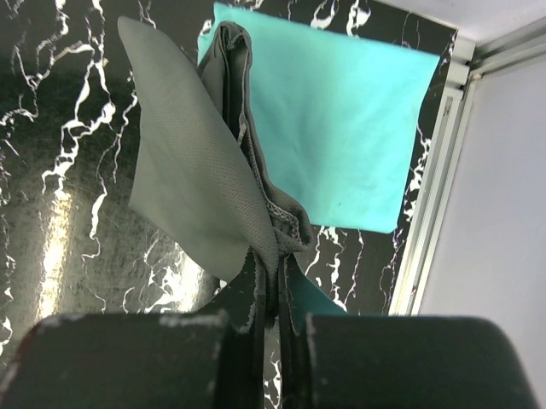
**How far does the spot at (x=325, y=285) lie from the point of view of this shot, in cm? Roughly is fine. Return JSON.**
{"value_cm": 39}

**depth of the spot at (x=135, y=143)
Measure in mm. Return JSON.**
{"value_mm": 340}

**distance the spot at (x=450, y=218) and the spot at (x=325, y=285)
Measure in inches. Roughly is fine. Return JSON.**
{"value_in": 7}

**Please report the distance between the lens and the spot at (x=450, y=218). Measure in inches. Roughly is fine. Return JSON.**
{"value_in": 16}

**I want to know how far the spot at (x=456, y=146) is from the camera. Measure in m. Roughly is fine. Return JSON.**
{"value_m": 0.40}

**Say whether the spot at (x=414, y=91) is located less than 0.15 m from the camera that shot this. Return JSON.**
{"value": false}

